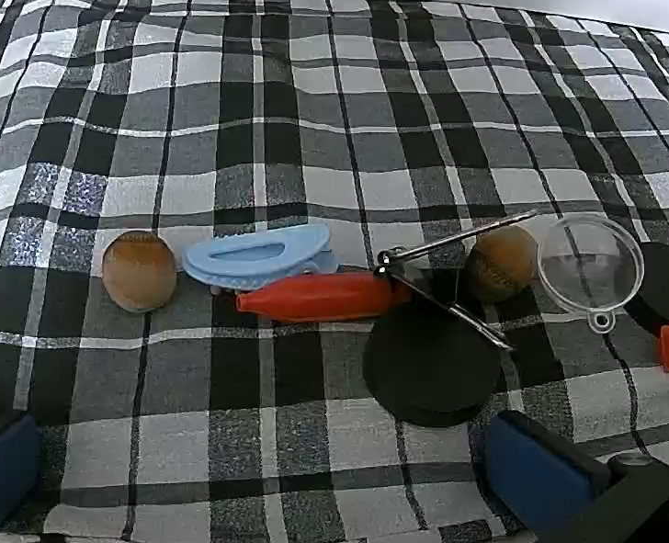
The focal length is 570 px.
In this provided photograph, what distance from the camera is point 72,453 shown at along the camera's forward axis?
111mm

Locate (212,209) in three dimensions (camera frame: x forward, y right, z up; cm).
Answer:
(15.7, -3.4, 1.7)

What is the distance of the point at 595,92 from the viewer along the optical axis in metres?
0.216

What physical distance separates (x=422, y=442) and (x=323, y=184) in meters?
0.082

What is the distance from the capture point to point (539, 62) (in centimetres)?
22.6

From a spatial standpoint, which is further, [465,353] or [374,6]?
[374,6]

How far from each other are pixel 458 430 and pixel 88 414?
0.084 m

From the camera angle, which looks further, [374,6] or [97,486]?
[374,6]

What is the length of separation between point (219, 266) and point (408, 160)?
0.077m

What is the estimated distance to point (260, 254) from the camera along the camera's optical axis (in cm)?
13.4

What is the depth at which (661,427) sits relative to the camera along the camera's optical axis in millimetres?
126

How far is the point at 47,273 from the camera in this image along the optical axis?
137mm

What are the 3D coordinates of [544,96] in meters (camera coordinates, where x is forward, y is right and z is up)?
(0.211, 0.086, 0.070)

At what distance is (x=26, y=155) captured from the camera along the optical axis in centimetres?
16.0

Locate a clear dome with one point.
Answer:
(591, 261)

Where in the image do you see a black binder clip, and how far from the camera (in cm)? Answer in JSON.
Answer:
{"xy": [441, 274], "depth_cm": 14.7}

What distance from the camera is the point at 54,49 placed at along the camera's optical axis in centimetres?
19.7

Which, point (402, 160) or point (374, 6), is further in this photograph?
point (374, 6)

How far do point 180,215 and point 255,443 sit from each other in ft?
0.229
